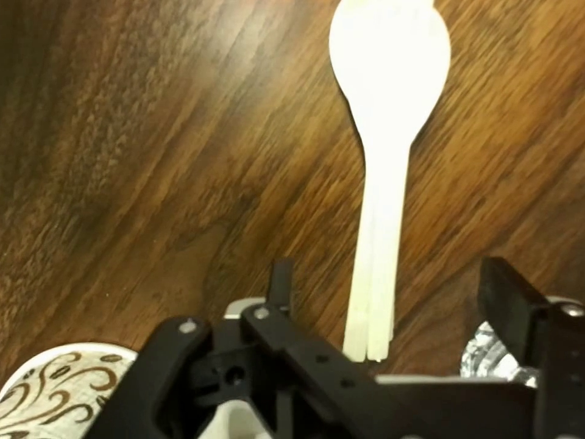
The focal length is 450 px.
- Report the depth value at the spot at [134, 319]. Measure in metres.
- about 0.196 metres
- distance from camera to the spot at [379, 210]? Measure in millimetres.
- about 183 millimetres
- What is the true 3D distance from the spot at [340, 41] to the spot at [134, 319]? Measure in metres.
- about 0.143 metres
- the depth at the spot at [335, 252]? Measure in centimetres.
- about 19.3 centimetres
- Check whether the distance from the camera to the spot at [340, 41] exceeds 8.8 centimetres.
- yes
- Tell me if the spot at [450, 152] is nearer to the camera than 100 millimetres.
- no
